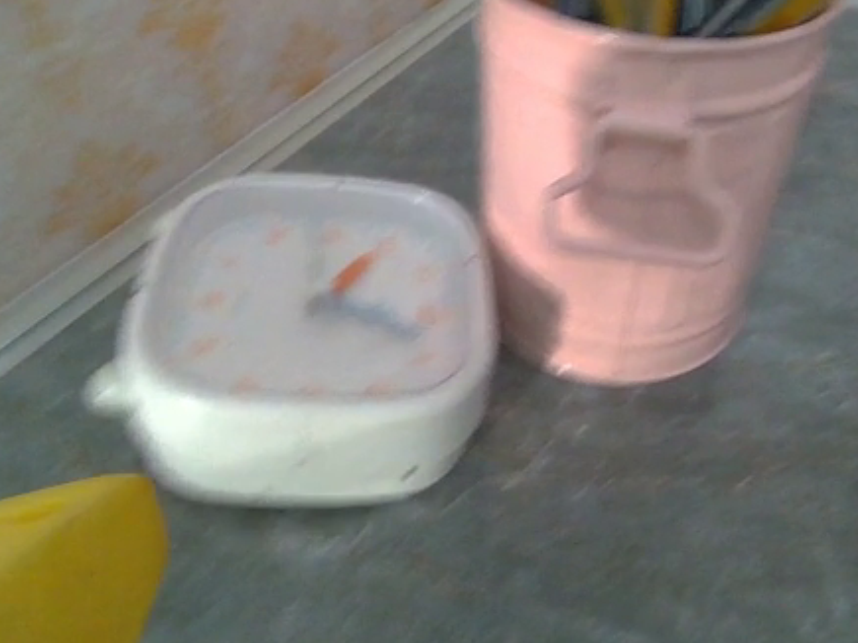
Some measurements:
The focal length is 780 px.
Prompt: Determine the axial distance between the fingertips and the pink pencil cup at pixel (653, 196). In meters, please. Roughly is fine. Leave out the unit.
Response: 0.11

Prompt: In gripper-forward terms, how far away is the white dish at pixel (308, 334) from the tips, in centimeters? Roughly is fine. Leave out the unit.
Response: 10

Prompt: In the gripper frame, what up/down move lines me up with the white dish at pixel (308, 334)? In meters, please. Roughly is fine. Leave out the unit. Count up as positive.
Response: -0.04

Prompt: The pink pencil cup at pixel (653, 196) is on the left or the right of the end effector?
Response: right

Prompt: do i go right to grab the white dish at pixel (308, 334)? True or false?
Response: False

